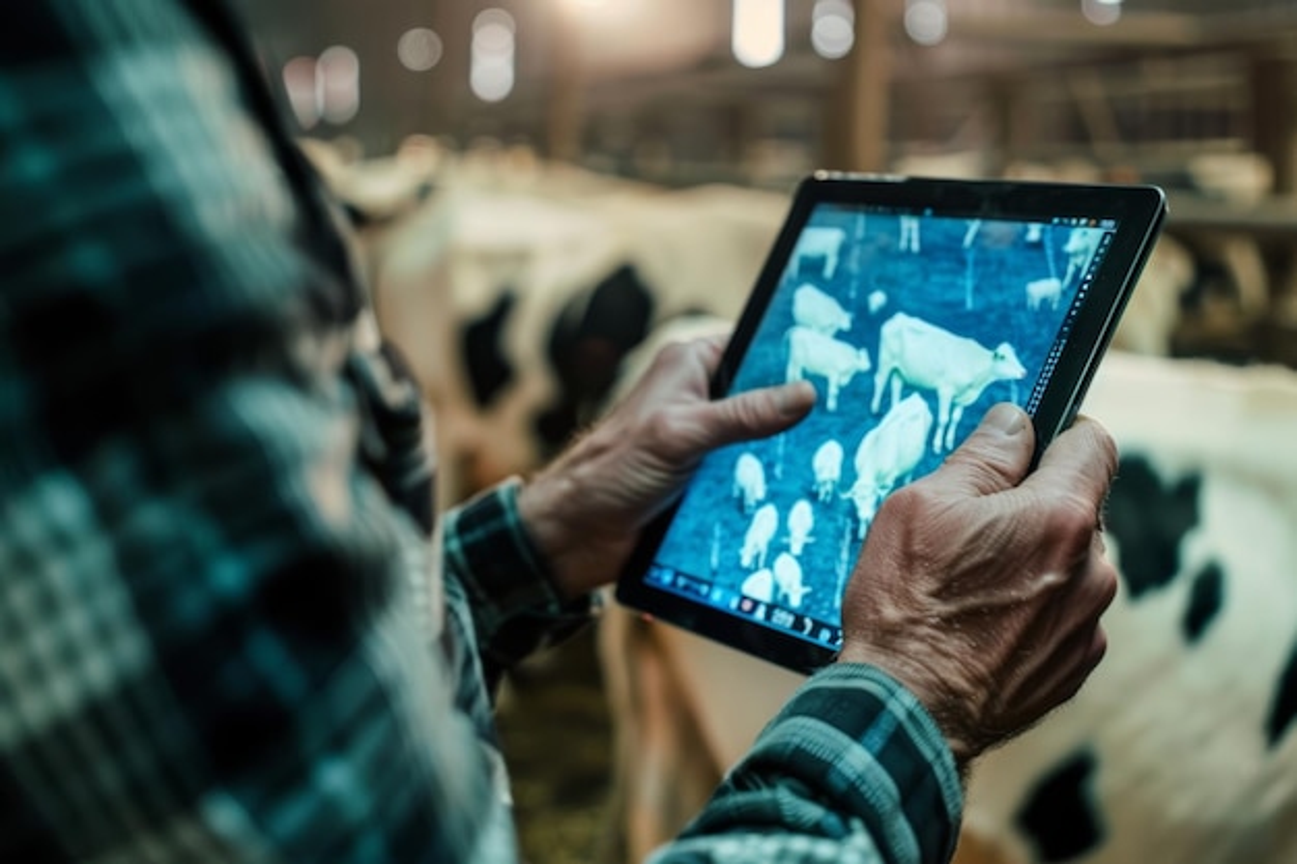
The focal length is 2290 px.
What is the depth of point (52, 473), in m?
0.756
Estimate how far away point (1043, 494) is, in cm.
95.3
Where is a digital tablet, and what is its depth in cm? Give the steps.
Pixel: (883, 380)
Edges: (664, 620), (1065, 185)
Size in pixels = √((1065 - 664)² + (620 - 185)²) = 592 px
Real size ≈ 28.3 cm
Distance from the camera = focal length · real size / size in pixels = 2290 · 28.3 / 592 = 109.5 cm
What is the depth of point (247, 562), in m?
0.774
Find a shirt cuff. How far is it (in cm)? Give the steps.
Pixel: (873, 757)
Edges: (800, 688), (956, 833)
Size in pixels = √((956 - 800)² + (833 - 688)²) = 213 px
Real size ≈ 8.4 cm
Distance from the camera = focal length · real size / size in pixels = 2290 · 8.4 / 213 = 90.3 cm
